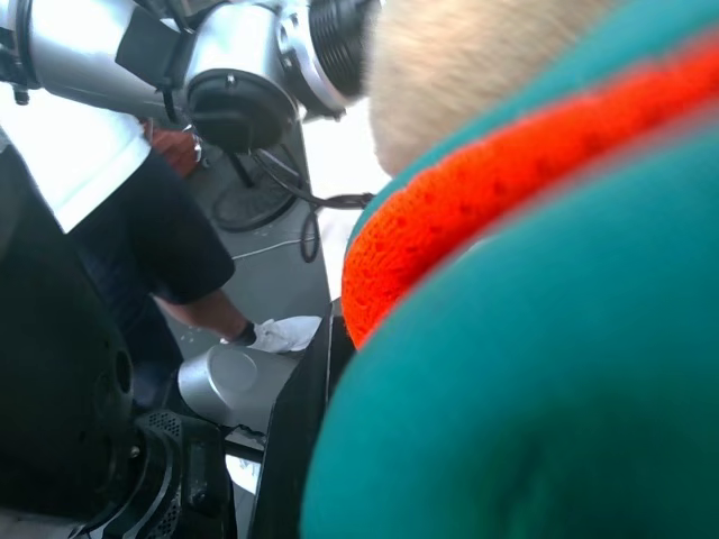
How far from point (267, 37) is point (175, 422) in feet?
0.987

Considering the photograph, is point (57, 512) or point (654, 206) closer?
point (654, 206)

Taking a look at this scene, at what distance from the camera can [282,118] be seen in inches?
9.56

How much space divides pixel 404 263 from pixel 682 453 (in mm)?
40

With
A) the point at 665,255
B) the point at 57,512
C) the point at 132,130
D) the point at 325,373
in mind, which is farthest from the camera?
the point at 132,130

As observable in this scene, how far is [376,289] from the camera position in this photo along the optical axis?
6.3 cm

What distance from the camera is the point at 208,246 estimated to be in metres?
0.829

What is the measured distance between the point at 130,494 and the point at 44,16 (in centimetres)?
29.0

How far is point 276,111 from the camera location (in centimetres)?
23.8

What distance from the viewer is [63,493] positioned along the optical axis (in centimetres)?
21.9

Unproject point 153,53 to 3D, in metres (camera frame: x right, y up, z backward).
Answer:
(-0.110, 0.119, -0.241)

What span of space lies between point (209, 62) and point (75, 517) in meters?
0.250

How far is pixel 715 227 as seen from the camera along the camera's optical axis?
0.043m

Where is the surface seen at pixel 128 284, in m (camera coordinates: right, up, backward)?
(-0.345, -0.024, -0.675)

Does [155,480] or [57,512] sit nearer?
[57,512]

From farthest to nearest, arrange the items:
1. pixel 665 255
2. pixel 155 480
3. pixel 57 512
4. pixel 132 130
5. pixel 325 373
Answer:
pixel 132 130 > pixel 155 480 > pixel 57 512 > pixel 325 373 > pixel 665 255

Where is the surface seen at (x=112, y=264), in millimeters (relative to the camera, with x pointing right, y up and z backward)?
(-354, 7, -645)

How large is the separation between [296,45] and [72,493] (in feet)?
0.842

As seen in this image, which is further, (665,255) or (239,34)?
(239,34)

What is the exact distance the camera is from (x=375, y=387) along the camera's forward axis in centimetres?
5.5

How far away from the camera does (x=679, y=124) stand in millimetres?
49

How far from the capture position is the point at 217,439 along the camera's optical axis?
1.267ft

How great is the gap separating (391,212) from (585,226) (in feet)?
0.079
